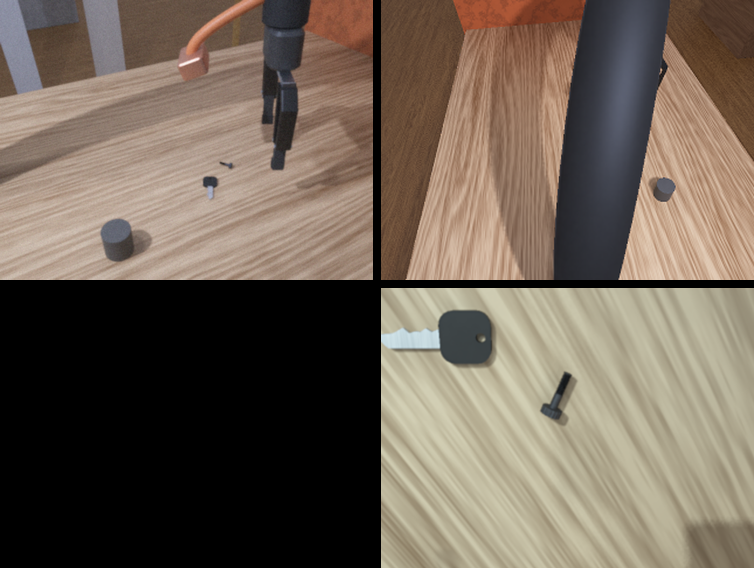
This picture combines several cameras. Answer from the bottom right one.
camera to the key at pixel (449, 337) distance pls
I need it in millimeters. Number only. 163
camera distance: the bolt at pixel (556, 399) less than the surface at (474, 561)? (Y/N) Y
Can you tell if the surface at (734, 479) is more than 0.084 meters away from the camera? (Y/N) Y
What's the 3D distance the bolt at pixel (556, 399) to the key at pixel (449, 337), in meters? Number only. 0.053
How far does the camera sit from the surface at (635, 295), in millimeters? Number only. 168
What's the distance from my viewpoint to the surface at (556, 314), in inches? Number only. 6.6
